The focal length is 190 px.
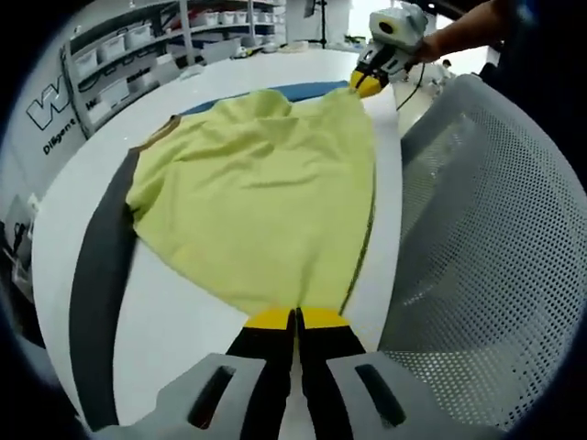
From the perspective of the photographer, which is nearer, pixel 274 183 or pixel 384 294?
pixel 384 294

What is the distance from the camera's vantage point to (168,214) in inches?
6.64

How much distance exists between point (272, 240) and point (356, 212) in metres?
0.079

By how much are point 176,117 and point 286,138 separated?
26.2 cm

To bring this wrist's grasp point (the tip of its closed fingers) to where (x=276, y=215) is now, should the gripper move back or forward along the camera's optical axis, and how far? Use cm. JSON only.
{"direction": "forward", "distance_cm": 4.4}

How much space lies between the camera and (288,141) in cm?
23.2

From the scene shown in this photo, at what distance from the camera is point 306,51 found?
3.440 feet

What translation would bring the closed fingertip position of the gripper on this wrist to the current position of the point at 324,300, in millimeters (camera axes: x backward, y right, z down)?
(-4, 21, 6)

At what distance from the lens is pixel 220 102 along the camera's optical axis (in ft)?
0.987

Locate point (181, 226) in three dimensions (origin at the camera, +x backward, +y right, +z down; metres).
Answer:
(-0.161, -0.110, 0.007)

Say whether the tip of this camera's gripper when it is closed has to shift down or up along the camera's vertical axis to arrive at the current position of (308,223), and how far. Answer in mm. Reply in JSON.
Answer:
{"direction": "up", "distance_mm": 47}

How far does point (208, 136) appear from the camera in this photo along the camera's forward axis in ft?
0.805

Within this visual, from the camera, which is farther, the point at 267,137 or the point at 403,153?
the point at 403,153

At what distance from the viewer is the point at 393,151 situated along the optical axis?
0.767ft

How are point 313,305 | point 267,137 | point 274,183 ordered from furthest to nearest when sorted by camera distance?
point 267,137 → point 274,183 → point 313,305

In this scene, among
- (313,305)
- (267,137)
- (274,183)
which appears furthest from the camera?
(267,137)

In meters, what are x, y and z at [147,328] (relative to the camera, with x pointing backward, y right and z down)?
(-0.104, -0.123, 0.089)

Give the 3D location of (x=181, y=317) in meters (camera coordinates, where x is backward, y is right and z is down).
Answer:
(-0.115, -0.088, 0.074)

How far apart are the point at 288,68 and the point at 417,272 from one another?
0.768 m

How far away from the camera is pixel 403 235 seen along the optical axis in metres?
0.165

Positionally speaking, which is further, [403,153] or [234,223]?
[403,153]

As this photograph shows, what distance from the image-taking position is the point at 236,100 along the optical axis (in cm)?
26.7

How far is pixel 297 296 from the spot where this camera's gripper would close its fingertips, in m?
0.006

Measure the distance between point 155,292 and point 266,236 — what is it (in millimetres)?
111

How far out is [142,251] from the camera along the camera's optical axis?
144 mm

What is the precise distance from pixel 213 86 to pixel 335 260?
2.034 feet

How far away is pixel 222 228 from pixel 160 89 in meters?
1.069
